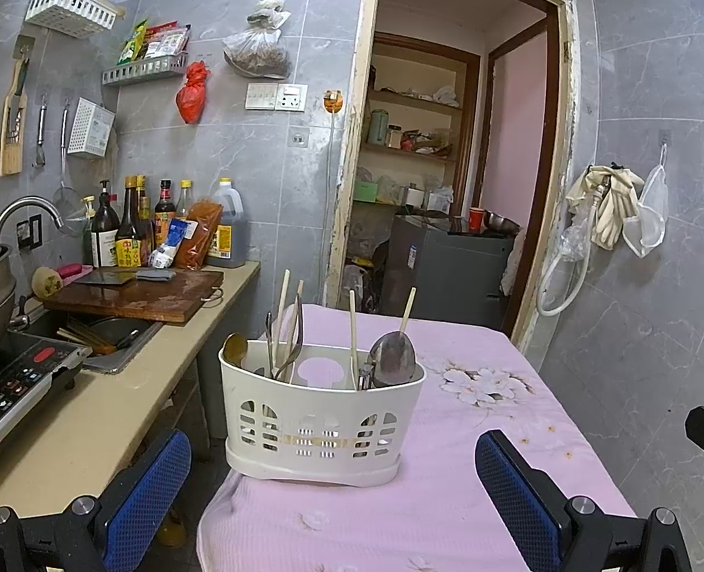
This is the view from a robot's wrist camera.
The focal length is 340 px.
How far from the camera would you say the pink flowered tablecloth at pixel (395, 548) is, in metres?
0.237 m
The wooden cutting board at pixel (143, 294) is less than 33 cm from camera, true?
nope
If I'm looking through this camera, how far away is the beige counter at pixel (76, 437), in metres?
0.268 m
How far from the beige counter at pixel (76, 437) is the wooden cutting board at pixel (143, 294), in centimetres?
38.7 cm
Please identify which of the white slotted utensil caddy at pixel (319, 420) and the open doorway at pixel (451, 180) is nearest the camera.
the white slotted utensil caddy
